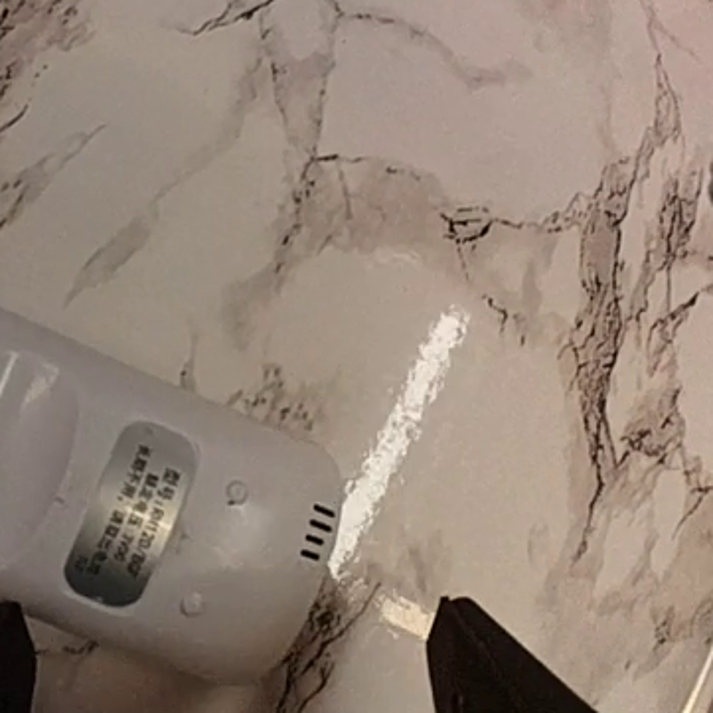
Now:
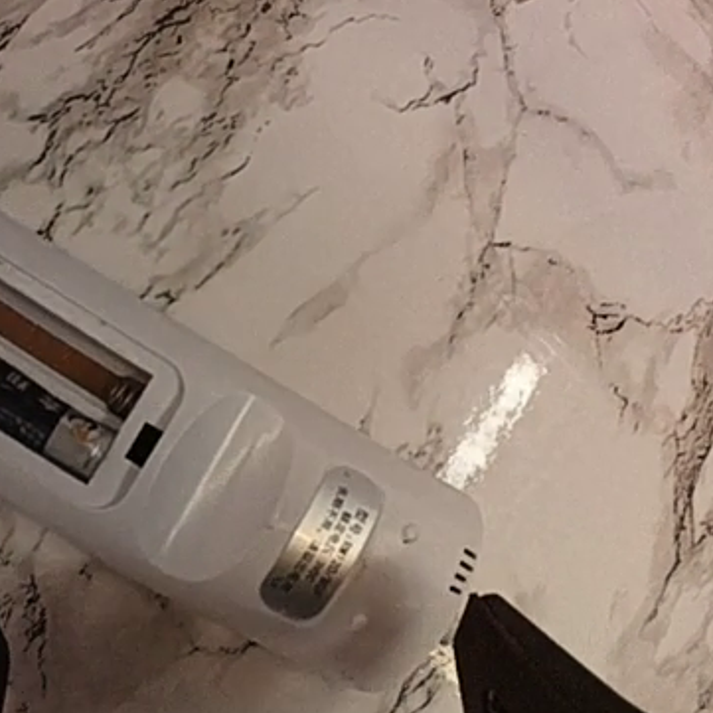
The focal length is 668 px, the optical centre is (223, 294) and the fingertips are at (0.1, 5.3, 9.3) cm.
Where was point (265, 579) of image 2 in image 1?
[67, 562]
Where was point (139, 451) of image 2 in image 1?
out of view
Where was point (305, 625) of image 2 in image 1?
[125, 612]
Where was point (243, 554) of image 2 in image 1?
[37, 534]
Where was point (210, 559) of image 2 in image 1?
[0, 544]
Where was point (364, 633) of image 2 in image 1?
[204, 614]
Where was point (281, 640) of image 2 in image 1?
[111, 633]
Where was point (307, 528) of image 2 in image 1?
[106, 497]
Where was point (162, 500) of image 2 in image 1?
out of view
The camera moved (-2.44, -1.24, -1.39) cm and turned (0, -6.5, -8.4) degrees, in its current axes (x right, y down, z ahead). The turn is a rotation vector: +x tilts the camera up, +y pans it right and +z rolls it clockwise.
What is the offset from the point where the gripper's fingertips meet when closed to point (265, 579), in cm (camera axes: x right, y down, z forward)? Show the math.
Same point in image 1: (67, 562)
Lens distortion: too large to triangulate
Estimated depth ≈ 10.5 cm
Right of the camera ≈ 0.7 cm
Down from the camera ≈ 4.8 cm
From the fingertips = (right, down, depth) − fingertips = (0.7, 4.8, 10.5) − (0.1, 5.3, 9.3) = (0.6, -0.5, 1.2) cm
Would closing now pinch that exact spot? maybe
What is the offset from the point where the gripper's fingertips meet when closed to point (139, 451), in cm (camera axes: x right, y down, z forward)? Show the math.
Same point in image 1: out of view, so can't triangulate
Estimated depth ≈ 10.8 cm
Right of the camera = (x − centre x) × depth / focal length = (139 − 223) × 10.8 / 668 = -1.4 cm
Down from the camera = (y − centre y) × depth / focal length = (451 − 294) × 10.8 / 668 = 2.5 cm
From the fingertips = (right, down, depth) − fingertips = (-1.4, 2.5, 10.8) − (0.1, 5.3, 9.3) = (-1.5, -2.8, 1.5) cm
Would closing now pinch that exact spot? no
